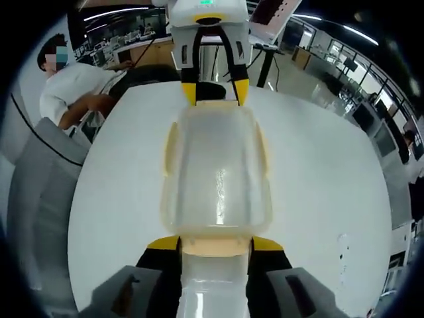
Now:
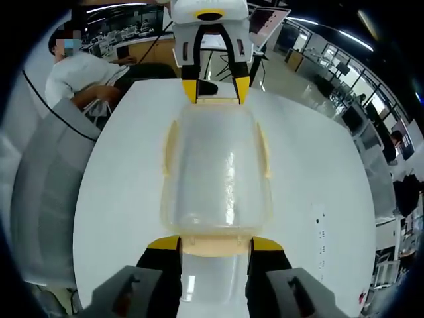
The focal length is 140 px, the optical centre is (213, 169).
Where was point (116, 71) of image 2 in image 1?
[110, 78]
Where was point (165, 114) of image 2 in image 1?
[157, 130]
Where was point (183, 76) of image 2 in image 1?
moved
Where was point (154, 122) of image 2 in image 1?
[143, 142]
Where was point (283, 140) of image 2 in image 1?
[310, 159]
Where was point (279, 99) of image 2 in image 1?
[298, 103]
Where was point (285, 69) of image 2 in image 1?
[293, 67]
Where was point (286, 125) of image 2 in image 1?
[311, 137]
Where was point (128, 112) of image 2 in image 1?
[114, 129]
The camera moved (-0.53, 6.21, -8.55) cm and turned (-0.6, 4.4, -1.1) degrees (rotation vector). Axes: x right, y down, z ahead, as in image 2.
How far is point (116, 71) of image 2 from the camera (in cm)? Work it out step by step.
In image 1: (110, 78)
Lens distortion: too large to triangulate
Estimated depth ≈ 51.9 cm
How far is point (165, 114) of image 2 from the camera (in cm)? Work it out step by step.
In image 1: (157, 130)
Lens distortion: too large to triangulate
Estimated depth ≈ 34.0 cm
